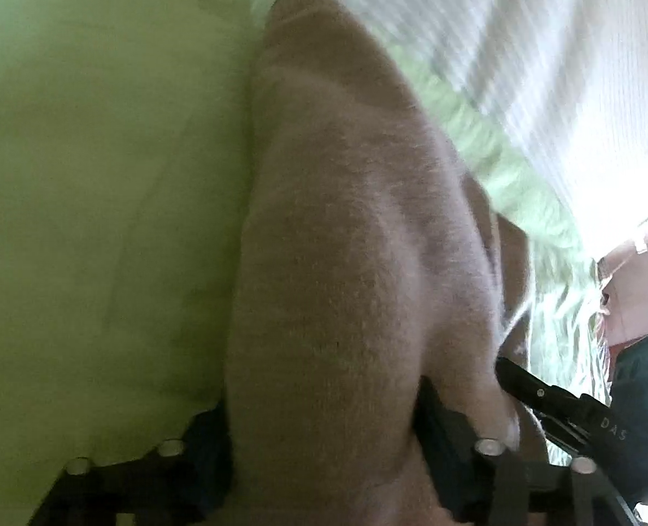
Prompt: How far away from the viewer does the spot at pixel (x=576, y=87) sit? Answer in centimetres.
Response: The camera is 23.7 centimetres from the spot at pixel (x=576, y=87).

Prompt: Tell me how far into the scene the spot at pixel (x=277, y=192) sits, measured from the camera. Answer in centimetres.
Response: Somewhere near 11.0 centimetres.

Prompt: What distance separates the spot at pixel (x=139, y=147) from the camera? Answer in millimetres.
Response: 131 millimetres or so.

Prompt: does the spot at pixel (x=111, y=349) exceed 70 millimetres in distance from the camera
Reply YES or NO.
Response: YES.

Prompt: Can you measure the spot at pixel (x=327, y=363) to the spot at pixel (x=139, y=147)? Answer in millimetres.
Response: Roughly 124 millimetres in a straight line.

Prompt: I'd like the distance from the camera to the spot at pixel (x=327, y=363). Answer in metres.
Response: I'd estimate 0.086 metres.

